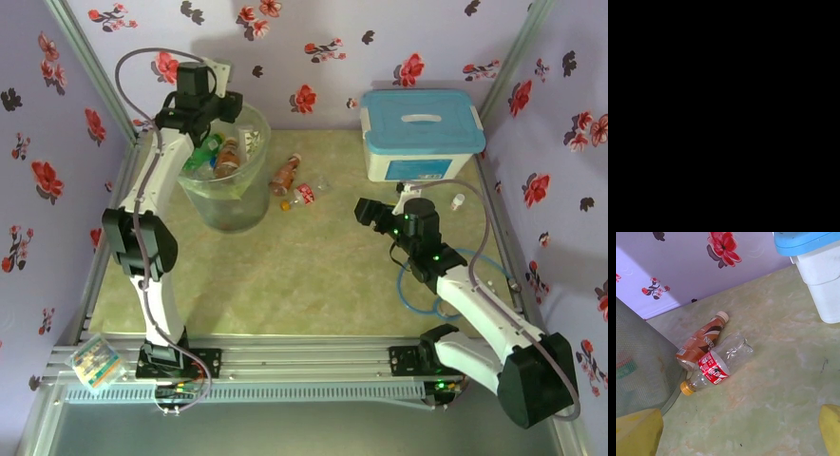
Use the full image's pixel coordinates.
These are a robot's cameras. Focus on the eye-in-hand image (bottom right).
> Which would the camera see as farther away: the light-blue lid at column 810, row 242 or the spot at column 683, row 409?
the spot at column 683, row 409
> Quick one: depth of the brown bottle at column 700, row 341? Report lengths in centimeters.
40.4 centimeters
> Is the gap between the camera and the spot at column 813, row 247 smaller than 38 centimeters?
yes
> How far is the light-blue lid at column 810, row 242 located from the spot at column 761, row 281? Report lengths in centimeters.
32.3 centimeters
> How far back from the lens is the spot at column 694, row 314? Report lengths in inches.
23.2 inches
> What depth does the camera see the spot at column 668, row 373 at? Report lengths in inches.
16.2 inches
